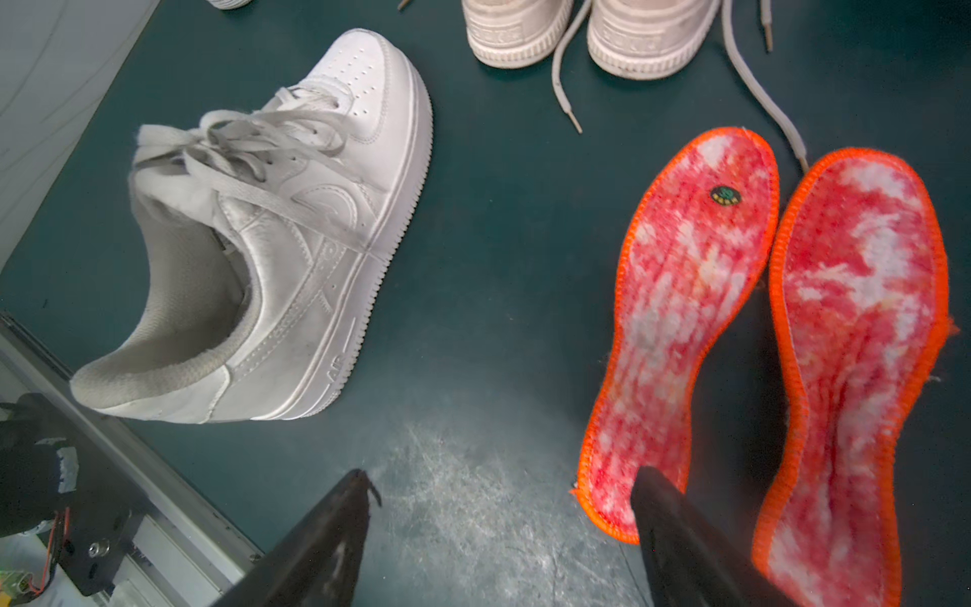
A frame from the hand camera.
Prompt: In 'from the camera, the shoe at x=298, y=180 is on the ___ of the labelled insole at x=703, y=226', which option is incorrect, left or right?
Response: right

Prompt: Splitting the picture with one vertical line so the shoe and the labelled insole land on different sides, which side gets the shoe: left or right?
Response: left

